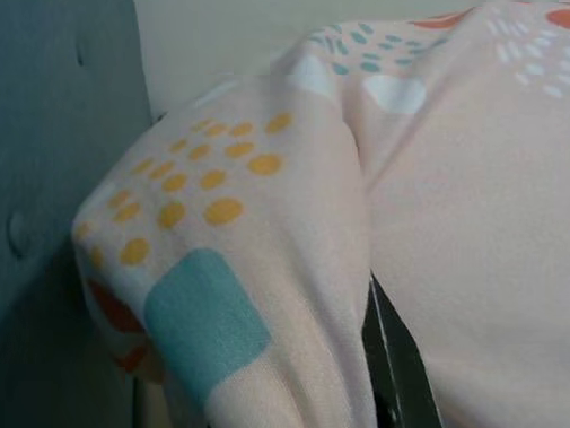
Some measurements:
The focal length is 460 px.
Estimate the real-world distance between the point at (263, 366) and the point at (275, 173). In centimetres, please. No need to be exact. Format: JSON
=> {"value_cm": 4}
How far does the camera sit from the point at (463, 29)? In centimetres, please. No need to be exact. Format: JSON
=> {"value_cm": 16}
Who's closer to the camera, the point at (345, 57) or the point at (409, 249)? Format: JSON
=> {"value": "point at (409, 249)"}
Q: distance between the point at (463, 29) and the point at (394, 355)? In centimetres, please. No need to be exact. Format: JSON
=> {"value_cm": 13}
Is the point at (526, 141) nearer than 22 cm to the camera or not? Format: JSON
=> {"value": true}
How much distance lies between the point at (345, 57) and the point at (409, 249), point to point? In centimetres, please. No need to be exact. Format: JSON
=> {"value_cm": 7}
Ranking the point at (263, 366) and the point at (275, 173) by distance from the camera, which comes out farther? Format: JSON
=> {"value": "point at (275, 173)"}
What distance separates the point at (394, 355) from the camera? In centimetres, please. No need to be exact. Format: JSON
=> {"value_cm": 8}
